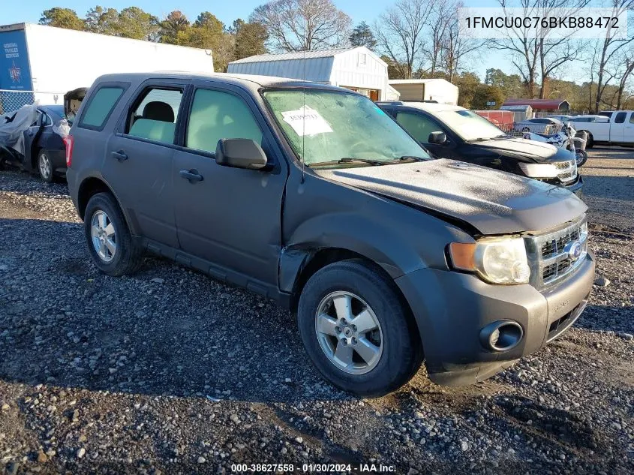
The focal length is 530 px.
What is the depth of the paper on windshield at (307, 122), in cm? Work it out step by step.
Edges: (281, 112), (333, 131)
Actual span ~ 38.1 cm
Span in pixels = sqrt((333 - 281)**2 + (131 - 112)**2) = 55 px
Depth = focal length * actual span / span in pixels = 530 * 38.1 / 55 = 367.1 cm
